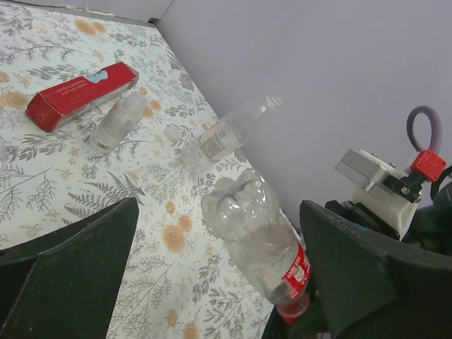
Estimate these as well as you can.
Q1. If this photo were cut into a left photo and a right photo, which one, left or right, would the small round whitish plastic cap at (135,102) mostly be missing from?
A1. right

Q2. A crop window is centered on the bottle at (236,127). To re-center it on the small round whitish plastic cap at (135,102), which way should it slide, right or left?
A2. left

